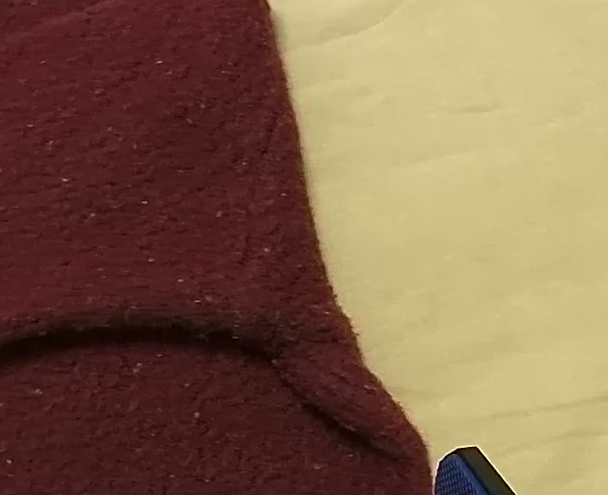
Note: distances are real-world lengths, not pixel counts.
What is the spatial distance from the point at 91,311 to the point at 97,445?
4.3 cm

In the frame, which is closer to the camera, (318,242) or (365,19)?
(318,242)

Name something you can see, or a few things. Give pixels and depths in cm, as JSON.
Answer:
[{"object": "bedspread", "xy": [580, 212], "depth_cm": 20.5}]

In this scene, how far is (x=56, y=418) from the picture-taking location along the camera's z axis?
15.5 centimetres

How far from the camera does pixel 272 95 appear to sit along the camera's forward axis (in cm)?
20.7

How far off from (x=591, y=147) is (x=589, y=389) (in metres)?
0.106

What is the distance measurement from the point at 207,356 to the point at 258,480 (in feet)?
0.135

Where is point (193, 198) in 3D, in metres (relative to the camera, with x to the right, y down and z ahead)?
(-0.037, -0.017, 0.189)

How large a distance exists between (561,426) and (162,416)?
0.131 m

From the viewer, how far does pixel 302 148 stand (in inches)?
8.34

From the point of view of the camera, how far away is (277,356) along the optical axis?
16.8cm

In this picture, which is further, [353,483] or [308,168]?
[308,168]

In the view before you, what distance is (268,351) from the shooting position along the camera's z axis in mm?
169

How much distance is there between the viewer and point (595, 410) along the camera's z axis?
0.559ft

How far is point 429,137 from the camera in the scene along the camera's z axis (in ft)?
0.712

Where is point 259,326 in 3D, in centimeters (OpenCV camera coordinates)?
(-1.3, 2.4, 16.9)

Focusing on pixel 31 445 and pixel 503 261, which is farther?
pixel 503 261

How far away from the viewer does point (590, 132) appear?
0.225 metres
